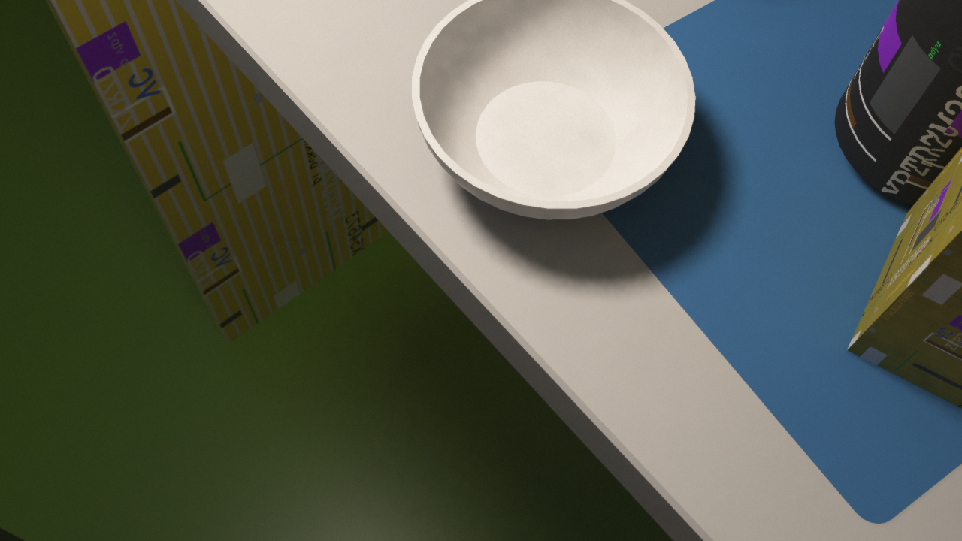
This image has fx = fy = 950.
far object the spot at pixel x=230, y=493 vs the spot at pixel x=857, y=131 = the spot at pixel x=230, y=493
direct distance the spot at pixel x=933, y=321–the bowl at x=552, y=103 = 172 mm
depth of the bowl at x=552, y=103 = 404 mm
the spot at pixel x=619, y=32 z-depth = 396 mm
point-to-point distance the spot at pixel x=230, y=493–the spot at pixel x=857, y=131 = 1033 mm
